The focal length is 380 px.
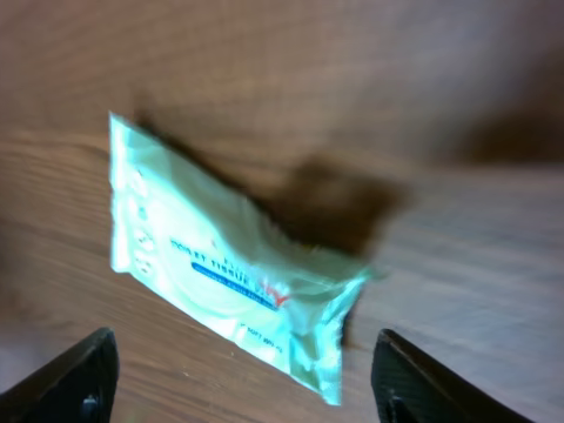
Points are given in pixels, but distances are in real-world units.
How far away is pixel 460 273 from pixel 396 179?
3.9 centimetres

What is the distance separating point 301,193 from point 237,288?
4.6 cm

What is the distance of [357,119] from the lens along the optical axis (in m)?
0.131

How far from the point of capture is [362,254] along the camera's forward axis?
0.497 ft

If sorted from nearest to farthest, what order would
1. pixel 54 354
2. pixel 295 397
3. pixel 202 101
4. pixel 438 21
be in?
1. pixel 438 21
2. pixel 202 101
3. pixel 295 397
4. pixel 54 354

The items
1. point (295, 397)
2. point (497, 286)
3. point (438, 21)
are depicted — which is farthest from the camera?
point (295, 397)

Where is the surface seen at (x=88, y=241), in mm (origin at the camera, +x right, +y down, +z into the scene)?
(-130, 20, 244)

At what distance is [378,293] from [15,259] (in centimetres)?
31.7

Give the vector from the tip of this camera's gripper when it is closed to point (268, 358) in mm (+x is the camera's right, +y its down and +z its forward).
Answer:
(4, 30, 71)

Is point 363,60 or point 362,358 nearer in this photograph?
point 363,60

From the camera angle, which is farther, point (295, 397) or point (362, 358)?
point (295, 397)

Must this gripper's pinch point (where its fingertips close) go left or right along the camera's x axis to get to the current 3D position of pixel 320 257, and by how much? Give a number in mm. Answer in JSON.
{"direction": "right", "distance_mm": 25}

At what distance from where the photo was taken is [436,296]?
0.475 feet

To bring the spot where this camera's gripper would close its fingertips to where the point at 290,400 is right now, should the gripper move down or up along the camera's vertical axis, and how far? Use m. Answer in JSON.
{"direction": "down", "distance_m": 0.068}

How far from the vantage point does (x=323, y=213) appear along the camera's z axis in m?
0.152

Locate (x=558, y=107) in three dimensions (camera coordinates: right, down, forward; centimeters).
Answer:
(7.2, -2.7, 10.7)

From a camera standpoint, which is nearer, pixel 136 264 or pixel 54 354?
pixel 136 264

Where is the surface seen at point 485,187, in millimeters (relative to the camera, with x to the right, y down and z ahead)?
(62, -7, 122)

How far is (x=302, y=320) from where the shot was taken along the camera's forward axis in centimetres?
14.8

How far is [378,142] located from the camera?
13.1 centimetres

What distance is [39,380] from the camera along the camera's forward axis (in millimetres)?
63

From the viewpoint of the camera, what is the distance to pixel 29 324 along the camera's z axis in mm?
364

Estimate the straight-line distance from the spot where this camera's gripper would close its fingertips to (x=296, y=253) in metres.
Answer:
0.066

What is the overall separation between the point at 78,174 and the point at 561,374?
9.58 inches

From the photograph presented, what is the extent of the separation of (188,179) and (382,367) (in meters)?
0.102

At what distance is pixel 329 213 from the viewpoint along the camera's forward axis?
0.151m

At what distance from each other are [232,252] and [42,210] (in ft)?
0.617
